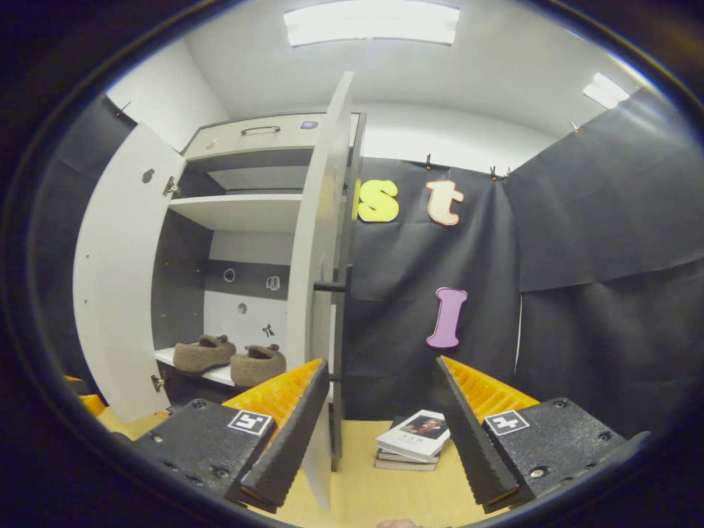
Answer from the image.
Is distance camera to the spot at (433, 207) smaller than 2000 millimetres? Yes.
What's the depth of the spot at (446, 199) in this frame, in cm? 106 centimetres.
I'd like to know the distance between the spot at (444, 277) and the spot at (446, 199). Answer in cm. 46 centimetres.
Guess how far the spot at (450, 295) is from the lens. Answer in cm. 91 centimetres.
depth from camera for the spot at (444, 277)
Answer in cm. 94 centimetres.
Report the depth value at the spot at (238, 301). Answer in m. 0.72 metres.
